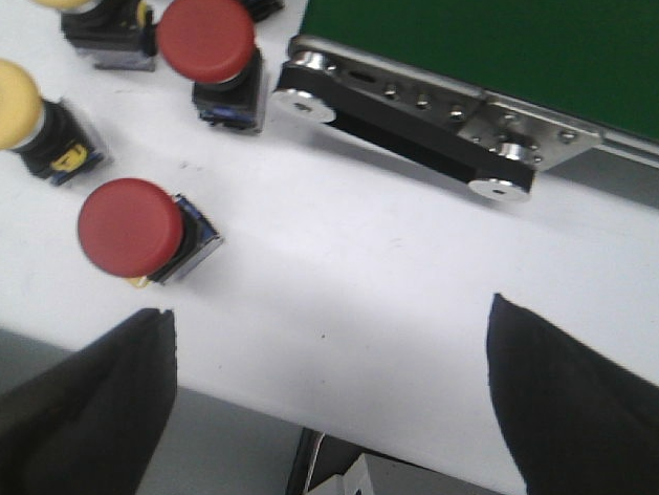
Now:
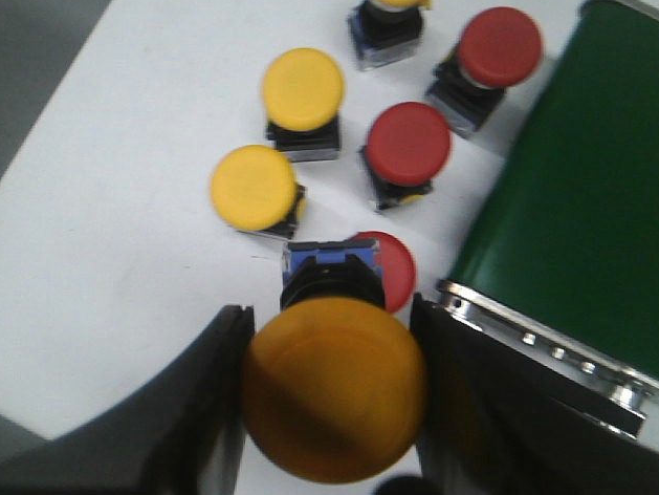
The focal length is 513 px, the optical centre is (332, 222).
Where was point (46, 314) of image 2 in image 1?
out of view
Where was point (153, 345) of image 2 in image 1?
[25, 198]
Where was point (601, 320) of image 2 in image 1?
[461, 51]
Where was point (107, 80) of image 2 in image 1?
out of view
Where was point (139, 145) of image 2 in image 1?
out of view
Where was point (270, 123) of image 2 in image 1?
out of view
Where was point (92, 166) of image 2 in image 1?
out of view
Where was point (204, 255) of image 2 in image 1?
[69, 98]
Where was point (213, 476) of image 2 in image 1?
on the gripper
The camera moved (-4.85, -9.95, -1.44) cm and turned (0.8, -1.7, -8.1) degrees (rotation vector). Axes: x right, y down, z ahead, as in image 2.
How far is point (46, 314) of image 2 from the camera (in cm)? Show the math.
In image 1: out of view, so can't triangulate
Estimated depth ≈ 29.2 cm
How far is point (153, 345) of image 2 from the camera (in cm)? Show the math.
In image 1: (25, 198)
Lens distortion: small
With the camera's turn undone = (25, 198) rotated by (-0.8, 1.7, 8.1) degrees = (51, 164)
Disparity in y = 164 − 345 = -181 px
Pixels from centre = 164 − 222 = -58 px
Depth = (focal length × move down − pixels from centre × move ahead) / disparity = (513 × (-9.95) − (-58) × (-1.44)) / (-181) = (-5104.35 − 83.52) / (-181) = -5187.87 / (-181) = 28.7 cm
